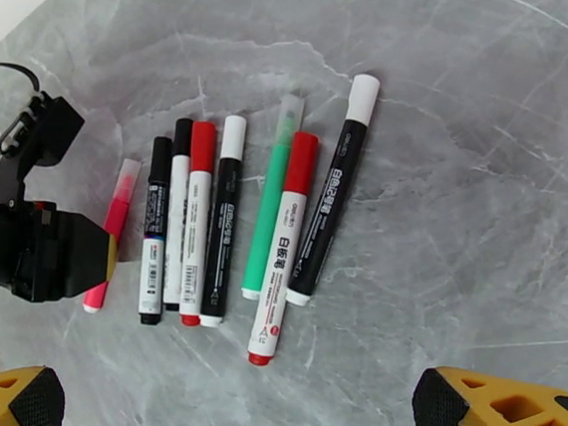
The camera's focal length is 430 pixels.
Operator: From the camera's view, which side of the red cap at pixel x=304, y=141 should you push, left or right, to slide it toward the black cap at pixel x=181, y=143?
Robot: right
Operator: Is the black cap at pixel x=181, y=143 neither right of the centre nor in the exact middle of the photo?
Robot: yes
